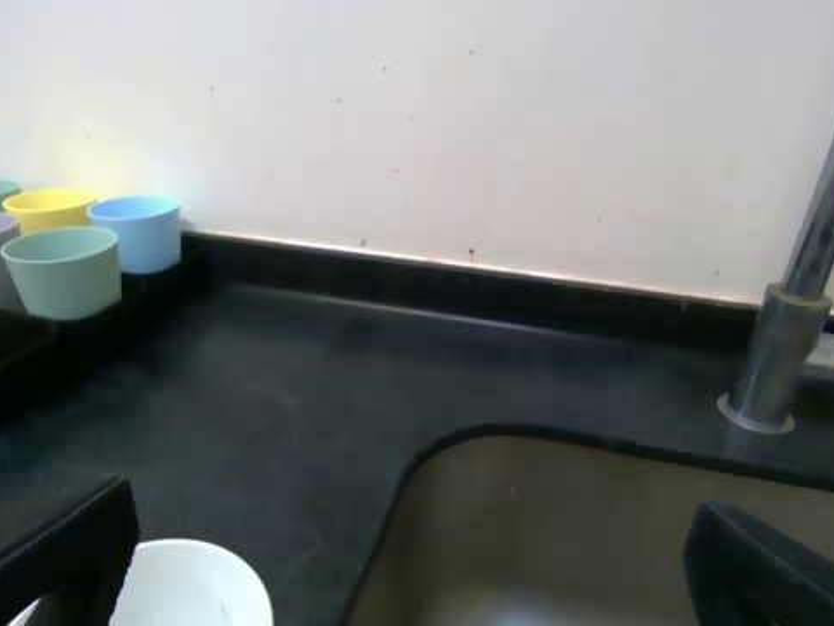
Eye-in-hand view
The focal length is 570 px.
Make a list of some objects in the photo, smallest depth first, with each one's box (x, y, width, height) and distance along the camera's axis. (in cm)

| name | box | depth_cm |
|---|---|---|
| white cup | [109, 539, 164, 87] | 23.4 |
| gray cup | [0, 226, 122, 94] | 39.5 |
| blue cup | [87, 196, 94, 79] | 48.0 |
| yellow cup | [3, 188, 93, 47] | 48.6 |

